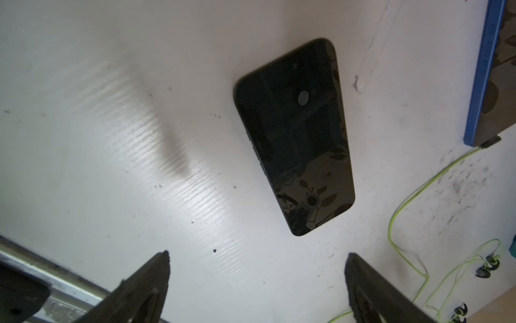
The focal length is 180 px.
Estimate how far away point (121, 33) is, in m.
0.092
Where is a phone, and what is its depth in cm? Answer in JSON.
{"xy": [287, 97], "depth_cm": 12.1}
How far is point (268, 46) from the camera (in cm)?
11.2
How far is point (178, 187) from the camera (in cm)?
13.2
